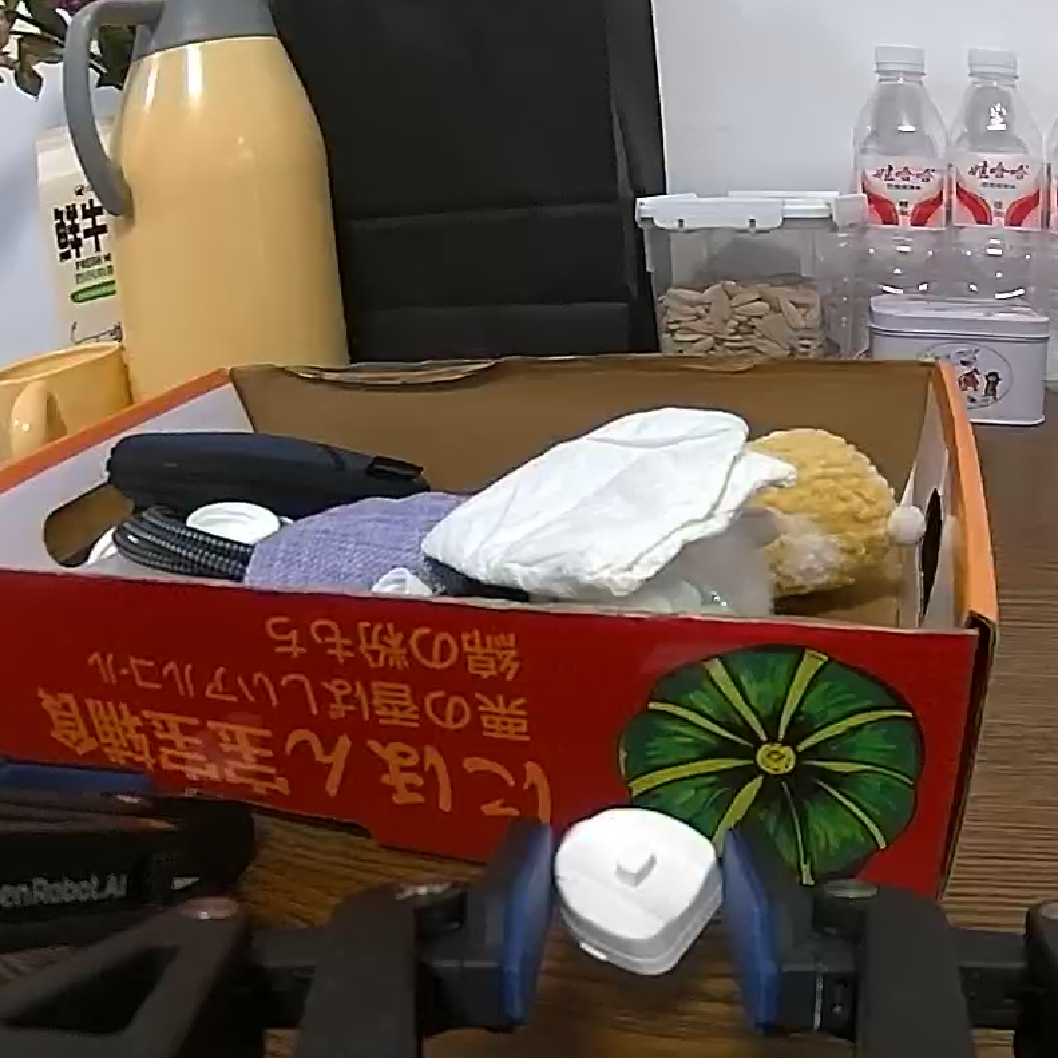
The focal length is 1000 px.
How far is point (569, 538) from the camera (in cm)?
22.1
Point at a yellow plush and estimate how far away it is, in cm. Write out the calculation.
Location: (839, 520)
Edge pixels: (818, 429), (854, 580)
Size in pixels = √((854 − 818)² + (580 − 429)²) = 155 px
Real size ≈ 5.1 cm
Depth = focal length × real size ÷ size in pixels = 1000 × 5.1 ÷ 155 = 32.9 cm
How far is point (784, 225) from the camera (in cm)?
51.0
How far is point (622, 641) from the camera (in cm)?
18.4
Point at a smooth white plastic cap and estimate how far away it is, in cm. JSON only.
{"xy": [638, 883], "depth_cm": 13.2}
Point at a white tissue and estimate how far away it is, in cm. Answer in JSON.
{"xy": [586, 520], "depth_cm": 22.7}
